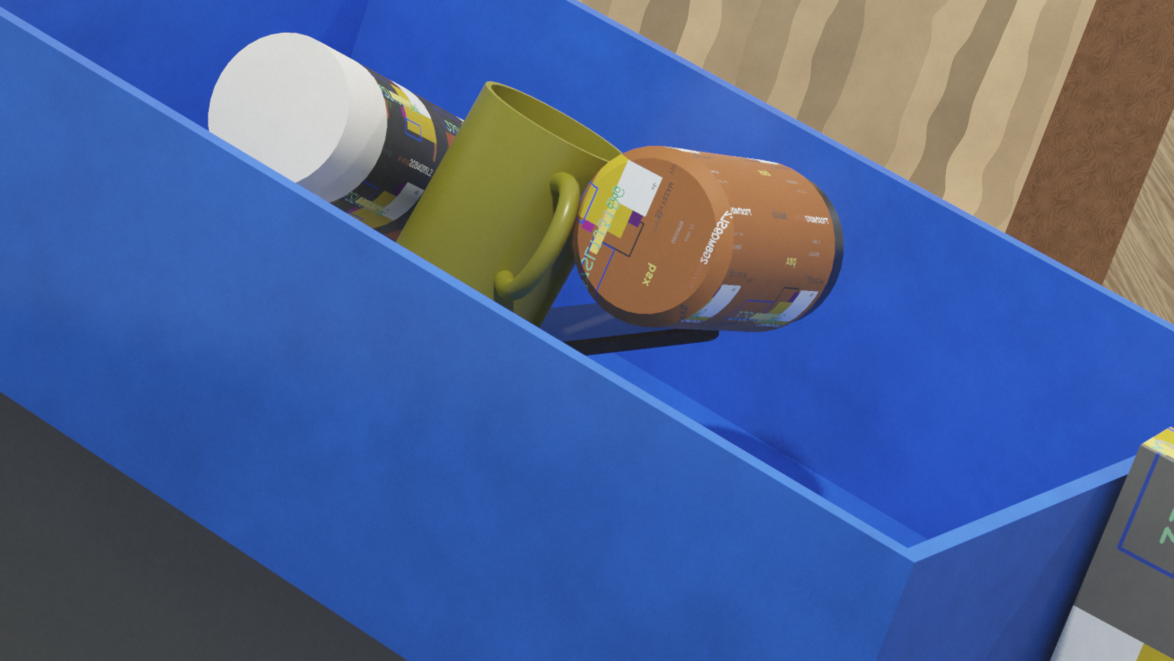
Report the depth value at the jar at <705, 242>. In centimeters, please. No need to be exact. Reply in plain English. About 175 centimeters.
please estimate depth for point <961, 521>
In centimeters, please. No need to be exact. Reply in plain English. 199 centimeters from the camera.
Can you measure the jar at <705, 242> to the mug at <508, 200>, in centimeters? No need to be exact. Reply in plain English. The distance is about 11 centimeters.
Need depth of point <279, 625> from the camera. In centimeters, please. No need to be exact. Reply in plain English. Its depth is about 170 centimeters.
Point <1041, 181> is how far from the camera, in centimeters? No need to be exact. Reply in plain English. Roughly 367 centimeters from the viewpoint.
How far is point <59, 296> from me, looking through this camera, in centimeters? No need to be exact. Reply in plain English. I'd estimate 179 centimeters.
